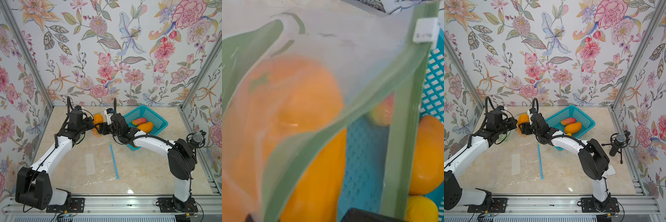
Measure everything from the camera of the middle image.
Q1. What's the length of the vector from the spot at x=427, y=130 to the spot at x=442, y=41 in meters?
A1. 0.133

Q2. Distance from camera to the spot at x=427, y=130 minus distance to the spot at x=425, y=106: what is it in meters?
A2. -0.074

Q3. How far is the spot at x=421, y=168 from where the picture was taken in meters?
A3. 0.439

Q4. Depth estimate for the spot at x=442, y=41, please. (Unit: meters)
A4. 0.506

